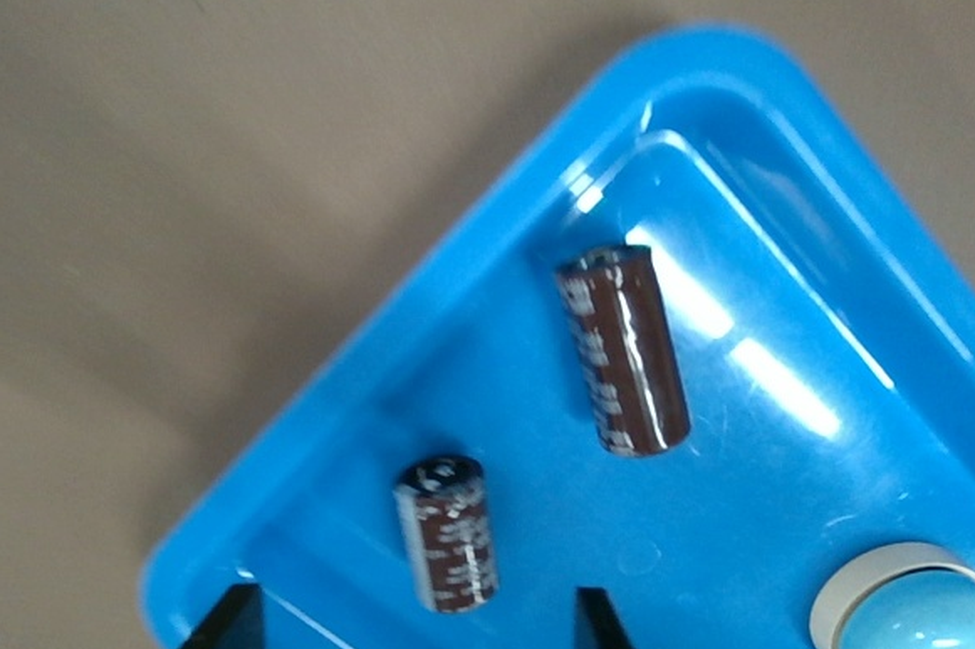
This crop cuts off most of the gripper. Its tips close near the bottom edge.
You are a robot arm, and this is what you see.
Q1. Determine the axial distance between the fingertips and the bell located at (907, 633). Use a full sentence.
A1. The forward offset of the bell located at (907, 633) from the gripper's fingertips along the approach axis is 59 millimetres.

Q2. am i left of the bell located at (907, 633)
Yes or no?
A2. yes

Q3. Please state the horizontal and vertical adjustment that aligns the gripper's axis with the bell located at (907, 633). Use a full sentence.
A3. To center the bell located at (907, 633) on the tool axis, the gripper moves 167 millimetres right and 29 millimetres down.

